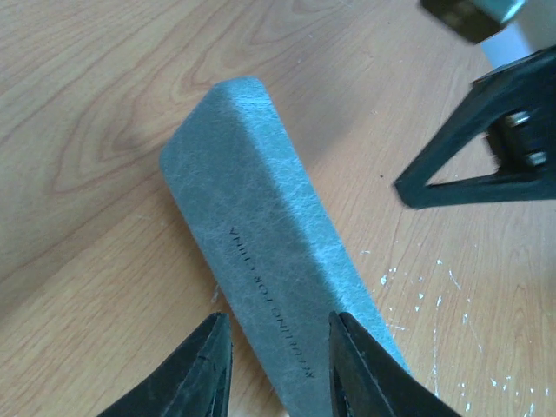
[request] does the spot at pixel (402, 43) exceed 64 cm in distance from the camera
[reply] no
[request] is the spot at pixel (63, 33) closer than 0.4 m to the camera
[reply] yes
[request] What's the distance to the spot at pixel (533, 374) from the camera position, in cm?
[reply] 33.1 cm.
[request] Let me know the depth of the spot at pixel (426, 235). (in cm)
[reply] Somewhere near 29.6 cm.
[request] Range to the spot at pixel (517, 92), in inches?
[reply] That's 5.9 in.
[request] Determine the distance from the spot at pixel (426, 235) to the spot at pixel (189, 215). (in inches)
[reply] Approximately 8.7 in.
